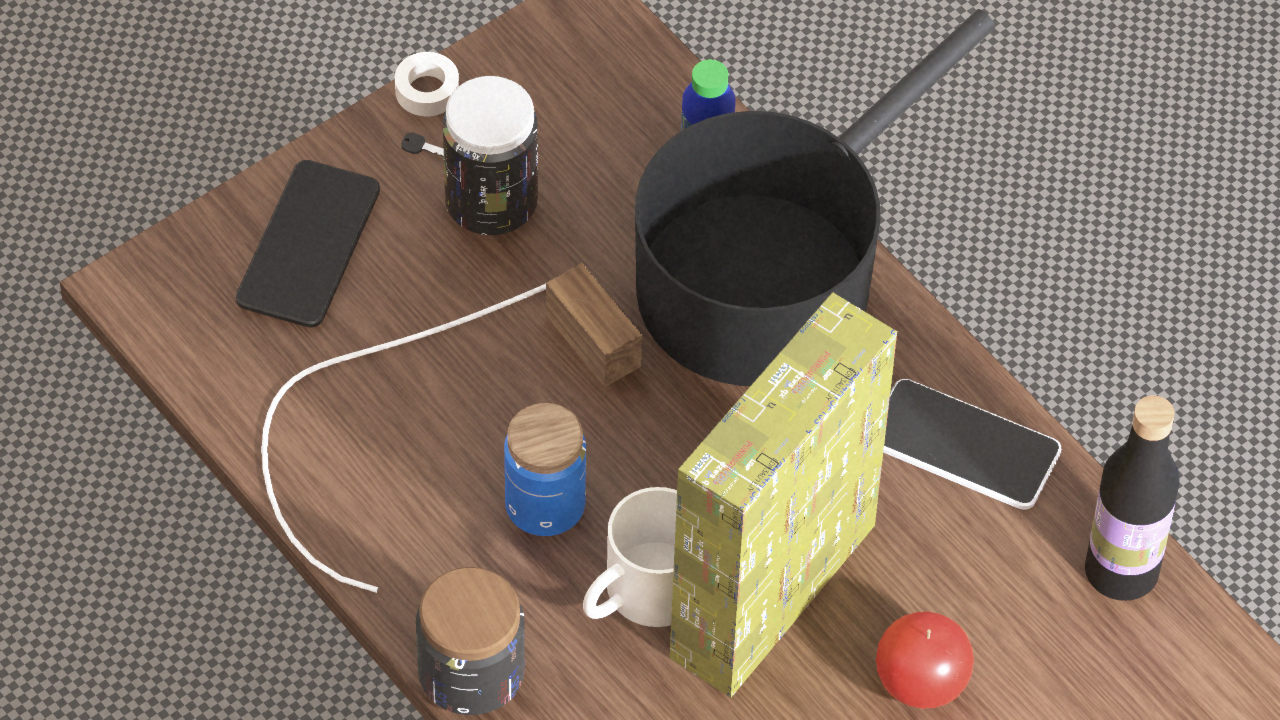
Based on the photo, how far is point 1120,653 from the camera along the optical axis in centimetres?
355.9

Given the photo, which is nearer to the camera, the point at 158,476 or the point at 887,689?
the point at 887,689

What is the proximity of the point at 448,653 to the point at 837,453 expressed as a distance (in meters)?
0.336

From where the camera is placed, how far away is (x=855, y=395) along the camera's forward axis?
11.098 ft

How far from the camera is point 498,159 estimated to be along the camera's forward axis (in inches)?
144.88

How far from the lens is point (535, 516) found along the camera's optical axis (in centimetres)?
358.0

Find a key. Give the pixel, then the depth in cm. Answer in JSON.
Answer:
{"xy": [419, 145], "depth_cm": 382.0}

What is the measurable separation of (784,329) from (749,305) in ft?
0.375

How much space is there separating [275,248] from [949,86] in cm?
134.0

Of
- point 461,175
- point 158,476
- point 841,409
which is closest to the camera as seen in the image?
point 841,409

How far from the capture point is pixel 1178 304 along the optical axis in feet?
15.597

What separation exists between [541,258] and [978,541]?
1.470ft

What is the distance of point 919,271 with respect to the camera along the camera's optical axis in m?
4.772

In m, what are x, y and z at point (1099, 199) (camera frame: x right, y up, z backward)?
(0.494, 0.173, -4.828)

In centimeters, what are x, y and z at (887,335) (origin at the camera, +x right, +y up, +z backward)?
(18.6, 1.8, -338.3)

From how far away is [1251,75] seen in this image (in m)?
4.924

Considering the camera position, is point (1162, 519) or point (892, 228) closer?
point (1162, 519)

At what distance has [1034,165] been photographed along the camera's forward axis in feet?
15.917
